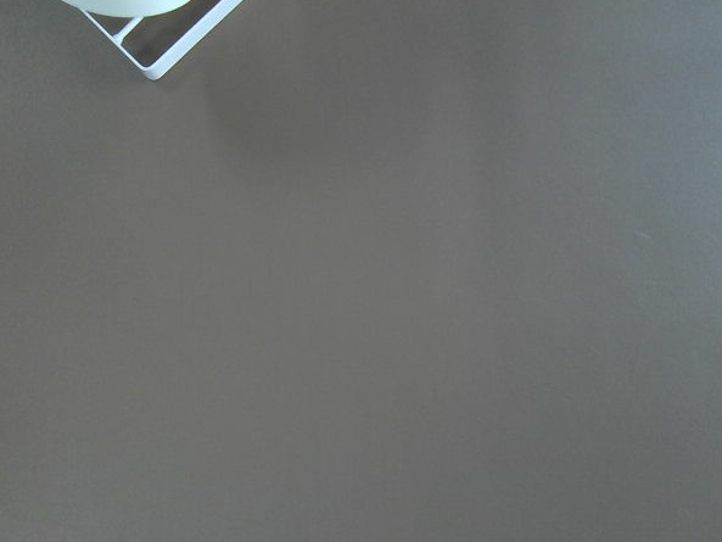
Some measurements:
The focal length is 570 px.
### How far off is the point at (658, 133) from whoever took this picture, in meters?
0.342 m

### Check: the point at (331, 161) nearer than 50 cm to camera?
yes

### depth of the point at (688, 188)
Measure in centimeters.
34.1 cm

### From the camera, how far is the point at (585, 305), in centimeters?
33.3 cm

